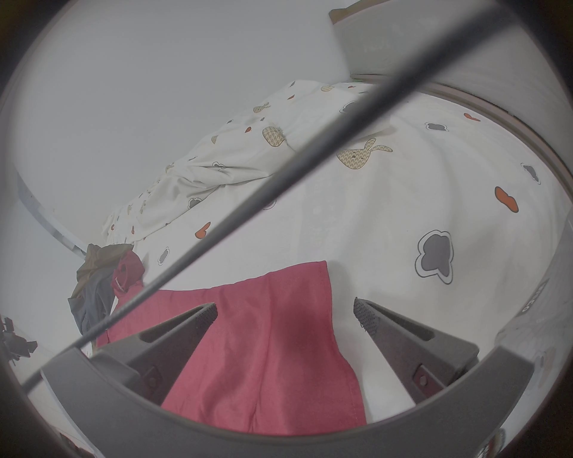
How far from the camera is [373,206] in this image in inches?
5.86

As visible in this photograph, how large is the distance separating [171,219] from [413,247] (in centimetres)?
52.7

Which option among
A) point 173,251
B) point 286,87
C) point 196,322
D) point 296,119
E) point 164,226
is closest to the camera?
point 196,322

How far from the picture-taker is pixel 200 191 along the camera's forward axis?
1.151 ft

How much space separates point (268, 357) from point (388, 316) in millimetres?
93

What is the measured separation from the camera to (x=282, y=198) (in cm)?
22.2

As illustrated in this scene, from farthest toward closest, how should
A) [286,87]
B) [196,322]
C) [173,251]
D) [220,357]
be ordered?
[286,87], [173,251], [220,357], [196,322]

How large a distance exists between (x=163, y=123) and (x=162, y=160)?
221 mm

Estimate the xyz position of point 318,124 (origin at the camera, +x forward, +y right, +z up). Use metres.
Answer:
(0.212, 0.051, 0.164)

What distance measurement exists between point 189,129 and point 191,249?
77.2cm

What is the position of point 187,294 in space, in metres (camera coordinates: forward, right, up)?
(0.185, -0.138, -0.091)

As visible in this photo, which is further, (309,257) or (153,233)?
(153,233)

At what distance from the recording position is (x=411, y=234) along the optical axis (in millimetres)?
114

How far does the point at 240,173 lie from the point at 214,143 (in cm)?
32.7

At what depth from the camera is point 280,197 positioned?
22.6 centimetres

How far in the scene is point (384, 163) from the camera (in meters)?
0.17

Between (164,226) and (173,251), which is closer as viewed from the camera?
(173,251)

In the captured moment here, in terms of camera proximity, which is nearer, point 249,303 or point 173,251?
point 249,303

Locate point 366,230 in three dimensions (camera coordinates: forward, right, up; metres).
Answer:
(0.138, 0.076, -0.001)

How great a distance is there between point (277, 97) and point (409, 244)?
2.395ft

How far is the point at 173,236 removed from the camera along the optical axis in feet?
1.07

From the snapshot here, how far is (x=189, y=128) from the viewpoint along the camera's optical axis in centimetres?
64.0

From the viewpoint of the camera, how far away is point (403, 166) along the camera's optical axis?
0.515 ft
